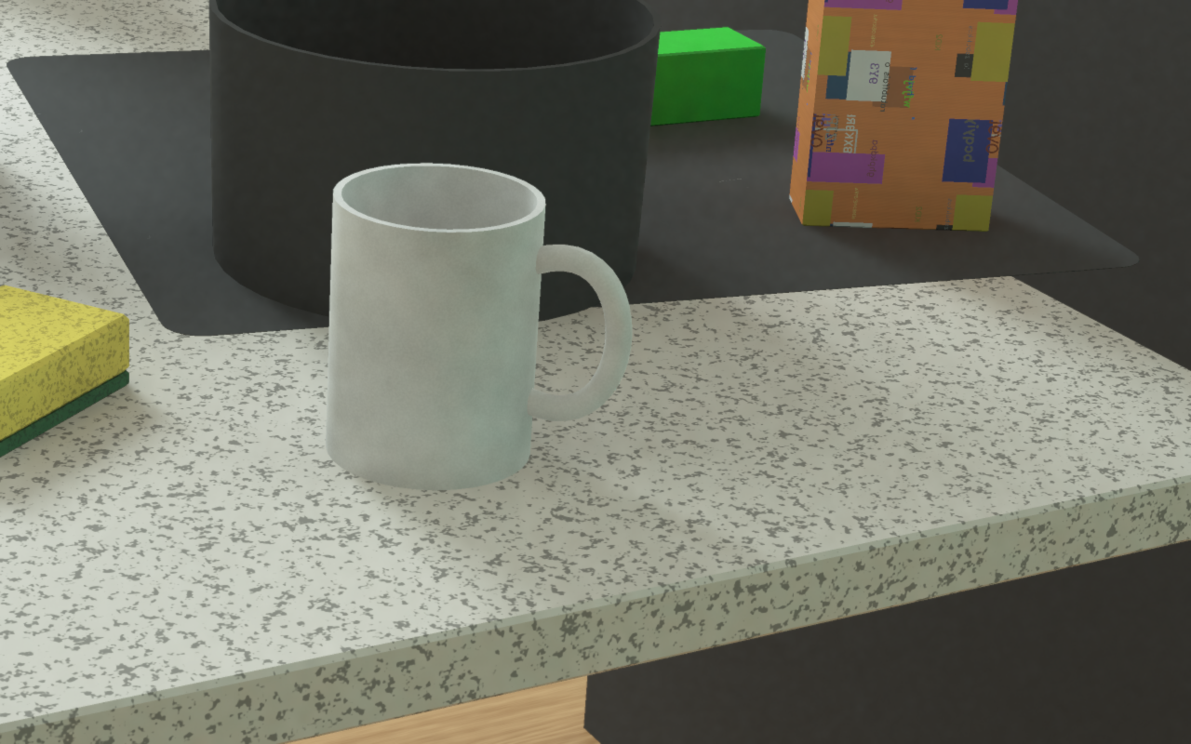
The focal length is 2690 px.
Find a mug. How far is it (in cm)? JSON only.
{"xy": [448, 325], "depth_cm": 97.4}
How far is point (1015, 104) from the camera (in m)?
1.754
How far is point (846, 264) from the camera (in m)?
1.258
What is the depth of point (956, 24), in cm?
127.3
